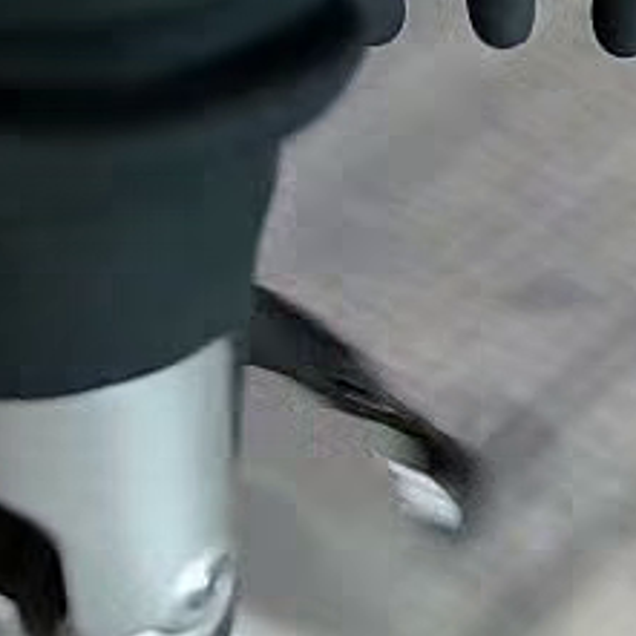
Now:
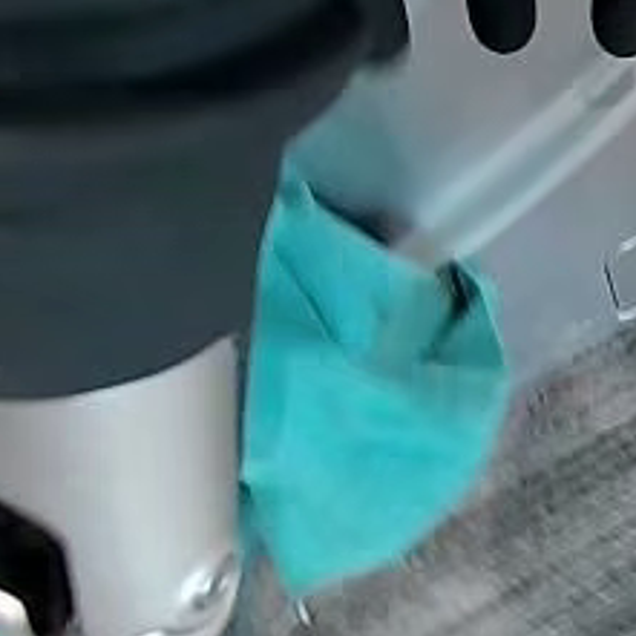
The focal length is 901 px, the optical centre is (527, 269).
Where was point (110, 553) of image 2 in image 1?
on the gripper
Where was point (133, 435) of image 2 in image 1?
on the gripper
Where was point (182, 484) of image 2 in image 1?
on the gripper
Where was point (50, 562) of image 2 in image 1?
on the gripper
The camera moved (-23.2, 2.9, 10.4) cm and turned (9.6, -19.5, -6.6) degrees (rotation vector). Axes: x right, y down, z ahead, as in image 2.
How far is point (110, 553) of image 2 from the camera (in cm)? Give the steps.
In image 1: it moves with the camera, so can't triangulate
Depth: about 7.3 cm
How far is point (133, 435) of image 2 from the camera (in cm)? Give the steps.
In image 1: it moves with the camera, so can't triangulate
Depth: about 6.5 cm
